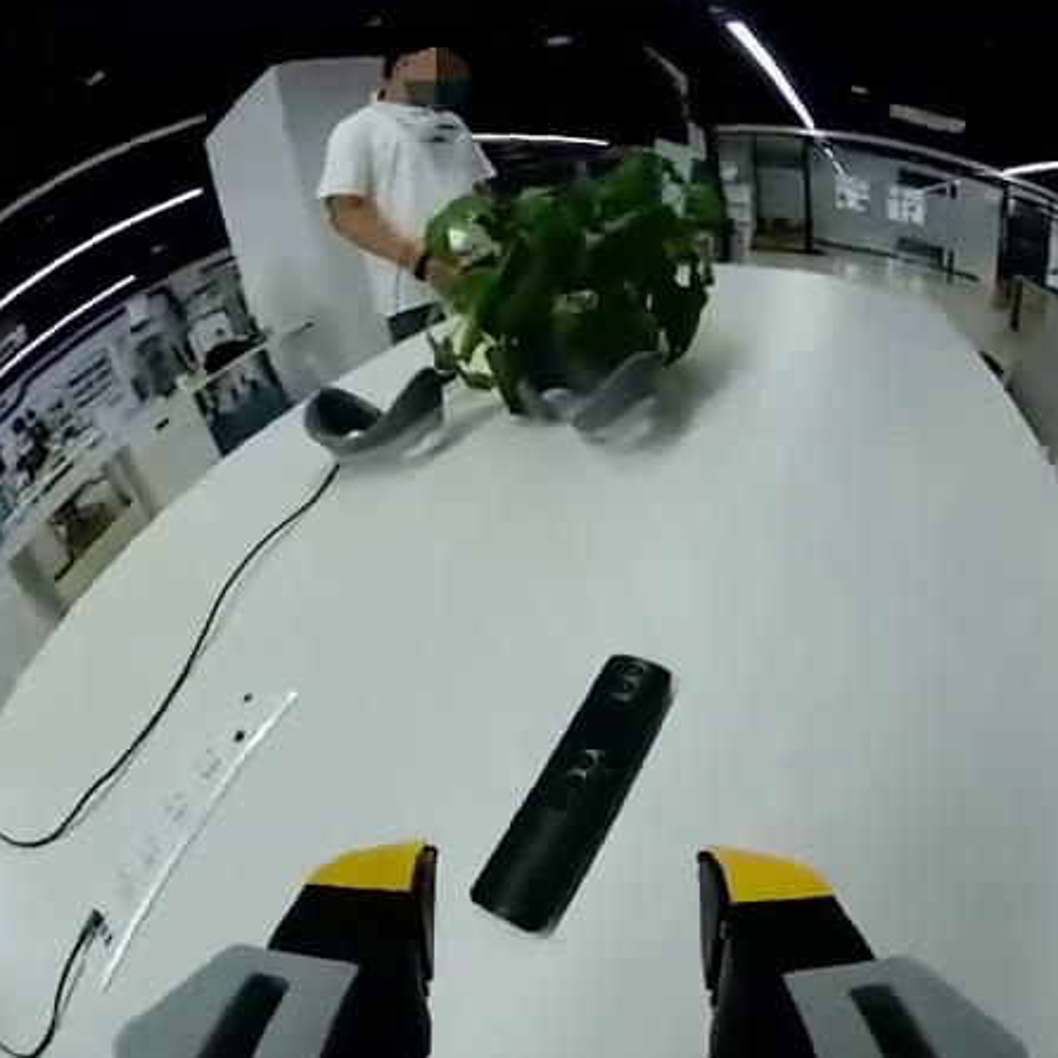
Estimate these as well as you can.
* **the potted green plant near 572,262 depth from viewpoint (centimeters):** 39.5
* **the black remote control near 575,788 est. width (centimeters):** 4.1
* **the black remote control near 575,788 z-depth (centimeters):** 22.3
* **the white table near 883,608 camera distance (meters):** 0.274
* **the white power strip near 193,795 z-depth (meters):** 0.248
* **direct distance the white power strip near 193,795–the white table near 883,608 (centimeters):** 47.2
